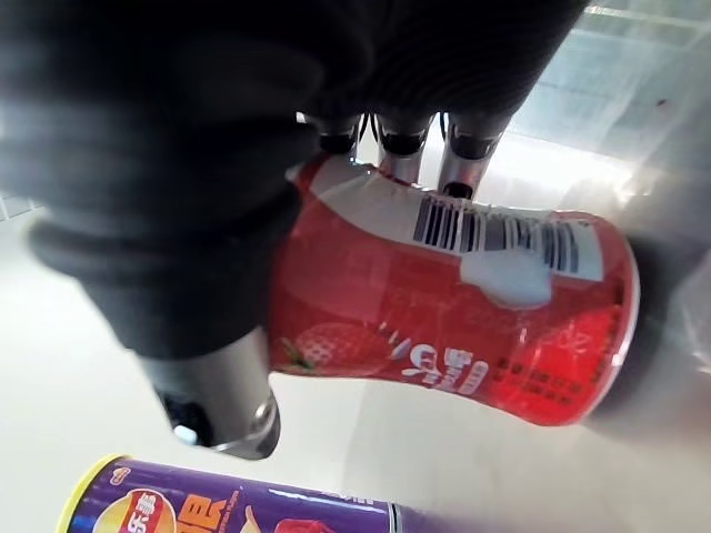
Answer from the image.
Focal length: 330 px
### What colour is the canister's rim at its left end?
Yellow.

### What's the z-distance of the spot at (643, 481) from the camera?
150 millimetres

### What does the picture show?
A black and silver robotic hand is gripping a red bottle with a strawberry on its label, above a pale surface where a canister with Chinese writing lies.

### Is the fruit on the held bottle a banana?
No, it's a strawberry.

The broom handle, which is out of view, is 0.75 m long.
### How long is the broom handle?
The broom handle is 0.75 m long.

